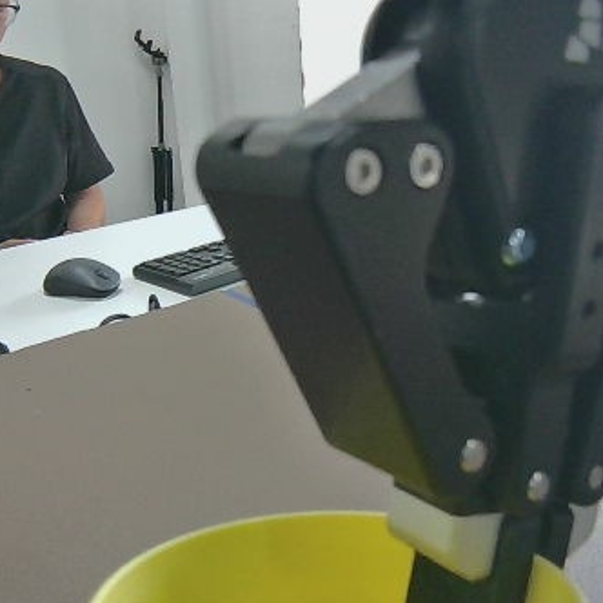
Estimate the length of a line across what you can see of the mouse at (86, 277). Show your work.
True span ≈ 9.6 cm
Edges: (46, 277), (120, 277)
Span in the image = 120 - 46 = 74 px
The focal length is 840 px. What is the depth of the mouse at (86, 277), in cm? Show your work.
Depth = focal length * true span / span in the image = 840 * 9.6 / 74 = 109.0 cm
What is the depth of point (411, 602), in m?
0.149
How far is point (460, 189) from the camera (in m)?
0.125
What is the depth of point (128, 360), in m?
0.645
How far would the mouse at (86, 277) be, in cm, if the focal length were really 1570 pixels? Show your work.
Depth = focal length * true span / span in the image = 1570 * 9.6 / 74 = 203.7 cm
